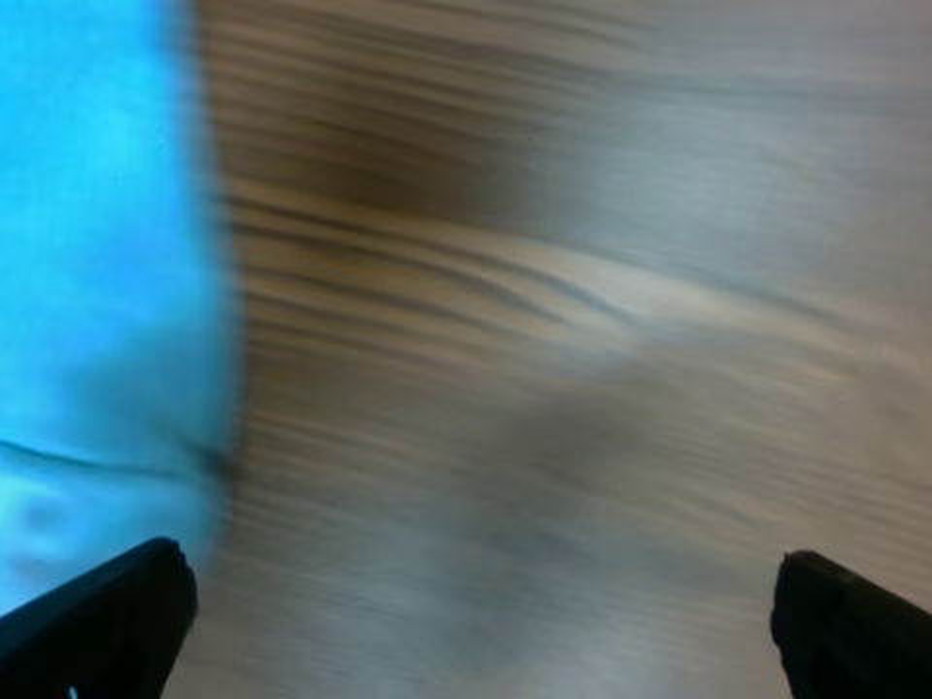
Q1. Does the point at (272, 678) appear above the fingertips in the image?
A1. no

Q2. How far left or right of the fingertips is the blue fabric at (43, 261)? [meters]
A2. left: 0.107 meters

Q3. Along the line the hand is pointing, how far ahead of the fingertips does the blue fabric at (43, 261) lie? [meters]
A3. 0.076 meters

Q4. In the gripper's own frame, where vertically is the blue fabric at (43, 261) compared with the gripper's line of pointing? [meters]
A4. up: 0.025 meters

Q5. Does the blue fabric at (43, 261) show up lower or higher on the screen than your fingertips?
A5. higher

